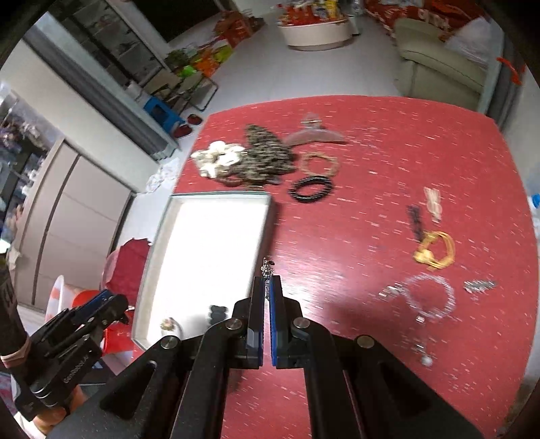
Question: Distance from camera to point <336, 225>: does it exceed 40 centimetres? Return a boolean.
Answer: false

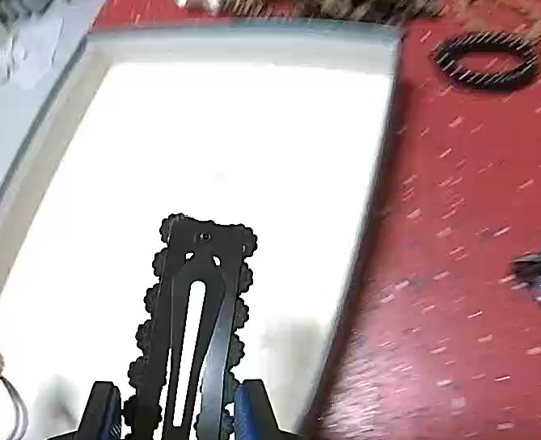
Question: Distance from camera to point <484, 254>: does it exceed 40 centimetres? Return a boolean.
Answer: false

